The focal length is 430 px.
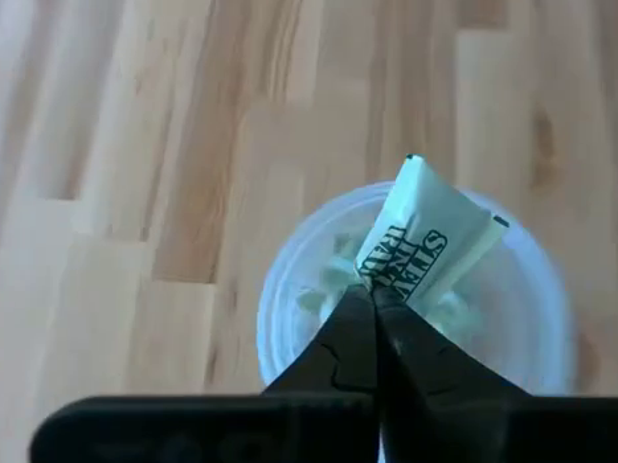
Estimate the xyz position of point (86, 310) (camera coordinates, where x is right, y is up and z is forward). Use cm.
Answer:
(-12.4, -4.4, 24.6)

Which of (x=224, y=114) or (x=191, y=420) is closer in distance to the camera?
(x=191, y=420)

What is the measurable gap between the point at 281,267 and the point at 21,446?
187 mm

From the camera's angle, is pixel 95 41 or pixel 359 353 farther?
pixel 95 41

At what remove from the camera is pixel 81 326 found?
24.3cm

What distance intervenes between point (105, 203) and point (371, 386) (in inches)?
9.56

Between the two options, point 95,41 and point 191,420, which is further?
point 95,41

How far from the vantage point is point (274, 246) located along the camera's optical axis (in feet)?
0.804

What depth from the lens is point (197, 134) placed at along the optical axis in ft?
0.882

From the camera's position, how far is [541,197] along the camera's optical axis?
0.237m

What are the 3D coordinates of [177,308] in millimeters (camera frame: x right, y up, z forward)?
(-72, -43, 241)

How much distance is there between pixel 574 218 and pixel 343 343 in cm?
21.6

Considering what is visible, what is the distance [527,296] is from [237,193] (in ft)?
0.547

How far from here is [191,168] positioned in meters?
0.263

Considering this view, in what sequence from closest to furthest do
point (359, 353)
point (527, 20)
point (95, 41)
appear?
point (359, 353) < point (527, 20) < point (95, 41)

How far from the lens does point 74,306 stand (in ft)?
0.810

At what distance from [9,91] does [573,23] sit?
36.8 centimetres

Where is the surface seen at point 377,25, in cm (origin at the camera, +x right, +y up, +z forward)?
(4.5, 13.4, 27.8)

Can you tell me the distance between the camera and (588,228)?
9.05 inches

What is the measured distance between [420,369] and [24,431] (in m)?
0.249

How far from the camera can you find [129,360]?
0.774ft

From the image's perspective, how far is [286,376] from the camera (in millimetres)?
63

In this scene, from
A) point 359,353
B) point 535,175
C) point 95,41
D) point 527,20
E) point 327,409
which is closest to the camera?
point 327,409
